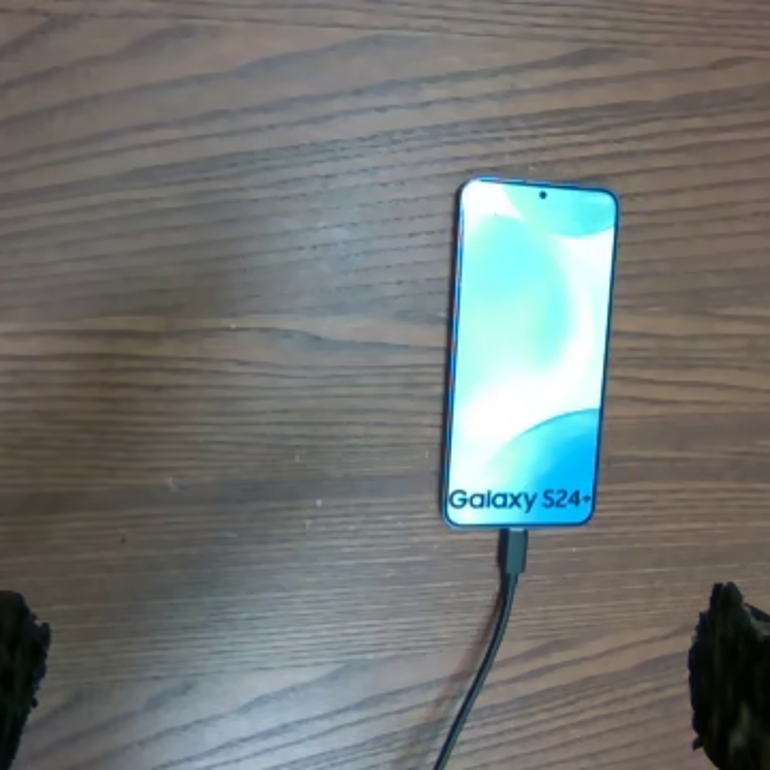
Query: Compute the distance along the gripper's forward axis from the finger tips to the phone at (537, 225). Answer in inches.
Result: 9.5 inches
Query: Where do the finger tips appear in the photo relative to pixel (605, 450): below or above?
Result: below
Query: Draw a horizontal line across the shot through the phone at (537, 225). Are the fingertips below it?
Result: yes
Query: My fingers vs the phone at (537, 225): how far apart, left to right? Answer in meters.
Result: 0.072 meters to the right
